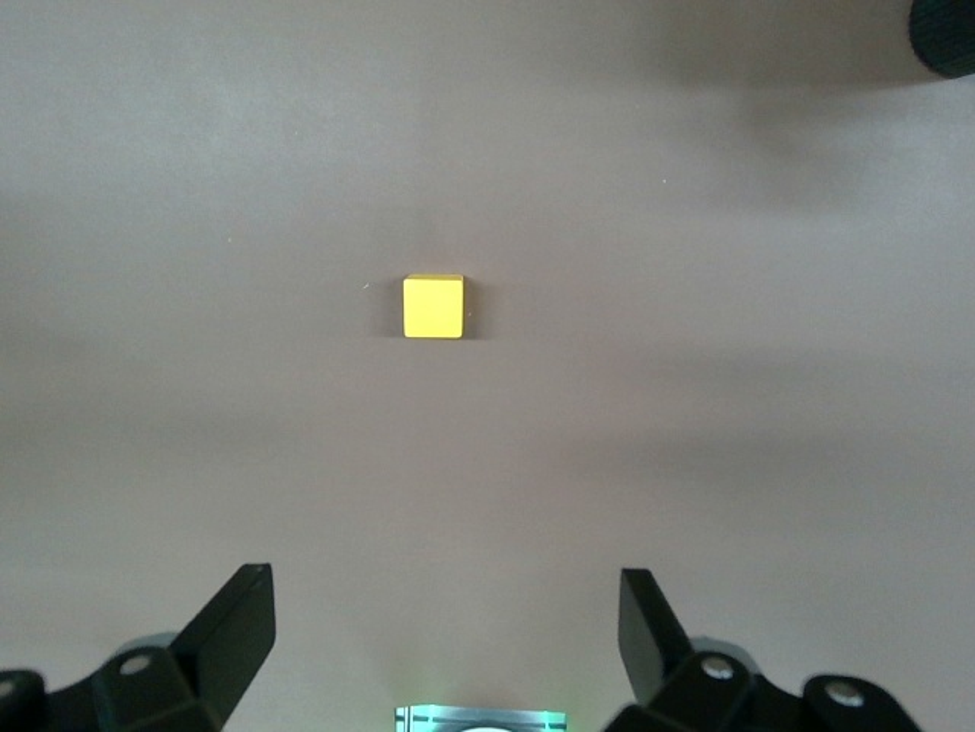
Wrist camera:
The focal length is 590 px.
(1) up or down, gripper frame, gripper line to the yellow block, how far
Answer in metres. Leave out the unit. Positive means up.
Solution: 0.081
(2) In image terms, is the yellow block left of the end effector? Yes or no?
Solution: yes
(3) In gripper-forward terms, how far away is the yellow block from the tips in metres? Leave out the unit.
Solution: 0.345
